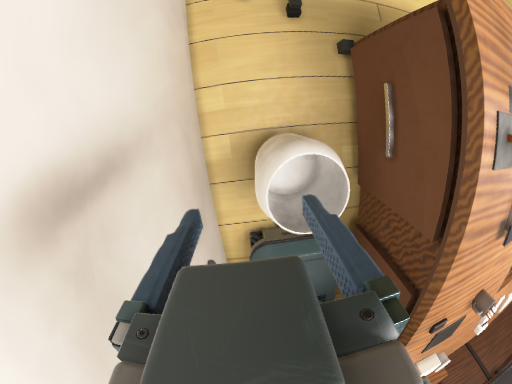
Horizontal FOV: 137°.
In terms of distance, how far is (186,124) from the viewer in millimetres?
765

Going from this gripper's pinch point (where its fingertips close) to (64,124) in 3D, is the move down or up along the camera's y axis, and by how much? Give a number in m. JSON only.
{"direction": "up", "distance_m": 0.103}

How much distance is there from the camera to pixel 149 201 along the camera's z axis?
16.99 inches

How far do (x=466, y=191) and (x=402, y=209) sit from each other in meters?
0.304

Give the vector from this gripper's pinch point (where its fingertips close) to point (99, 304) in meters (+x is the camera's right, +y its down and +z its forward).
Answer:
(-0.215, 0.141, 0.047)

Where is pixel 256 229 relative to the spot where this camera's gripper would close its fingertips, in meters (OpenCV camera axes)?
(0.006, 0.192, 1.011)

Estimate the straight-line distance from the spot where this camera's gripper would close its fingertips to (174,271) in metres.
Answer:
0.083

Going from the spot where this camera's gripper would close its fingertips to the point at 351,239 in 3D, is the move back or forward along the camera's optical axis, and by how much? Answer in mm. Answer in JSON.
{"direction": "back", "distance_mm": 67}

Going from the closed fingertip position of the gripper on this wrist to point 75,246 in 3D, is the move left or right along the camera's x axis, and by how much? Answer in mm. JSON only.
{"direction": "left", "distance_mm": 226}

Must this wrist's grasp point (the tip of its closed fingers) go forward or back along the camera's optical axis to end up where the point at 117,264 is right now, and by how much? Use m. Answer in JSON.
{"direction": "forward", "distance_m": 0.114}

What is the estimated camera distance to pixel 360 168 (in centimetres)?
92.1

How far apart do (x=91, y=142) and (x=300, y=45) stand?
3.213ft

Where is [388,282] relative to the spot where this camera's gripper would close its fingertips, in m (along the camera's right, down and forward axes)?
(0.055, 0.020, -0.101)

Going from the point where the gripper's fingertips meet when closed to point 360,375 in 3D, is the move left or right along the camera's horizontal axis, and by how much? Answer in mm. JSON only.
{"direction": "right", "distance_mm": 28}

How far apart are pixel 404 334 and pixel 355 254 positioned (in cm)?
84.9

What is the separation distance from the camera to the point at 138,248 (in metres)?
0.357

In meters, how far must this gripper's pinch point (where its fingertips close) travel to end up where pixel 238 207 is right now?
0.966

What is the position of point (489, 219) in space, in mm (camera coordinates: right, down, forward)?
(638, 75, 331)

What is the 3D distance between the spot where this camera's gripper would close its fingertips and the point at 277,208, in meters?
0.762

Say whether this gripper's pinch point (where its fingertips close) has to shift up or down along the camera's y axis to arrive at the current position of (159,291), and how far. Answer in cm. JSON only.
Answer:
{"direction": "down", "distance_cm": 2.8}
